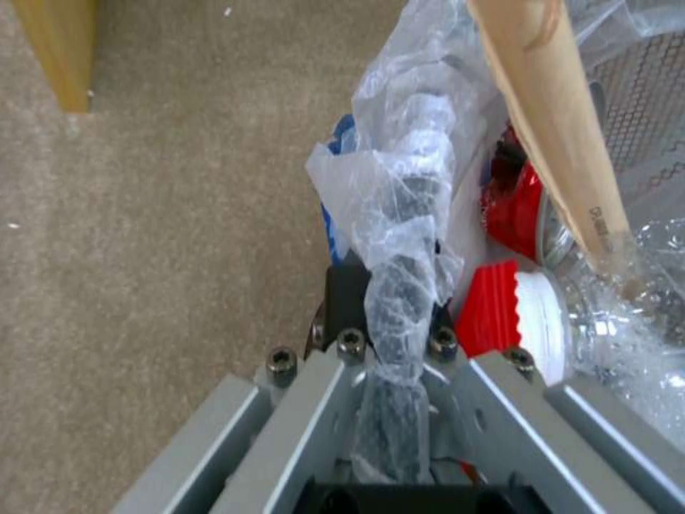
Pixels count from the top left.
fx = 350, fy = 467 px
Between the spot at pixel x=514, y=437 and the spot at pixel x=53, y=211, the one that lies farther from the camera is the spot at pixel x=53, y=211.
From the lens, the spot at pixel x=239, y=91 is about 0.452 m away.
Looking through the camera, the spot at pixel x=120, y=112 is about 0.398 m away.
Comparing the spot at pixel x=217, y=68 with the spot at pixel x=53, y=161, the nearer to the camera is the spot at pixel x=53, y=161.
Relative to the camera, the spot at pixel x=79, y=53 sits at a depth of 0.369 m.
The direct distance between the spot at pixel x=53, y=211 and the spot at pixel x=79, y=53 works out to 0.131 m.
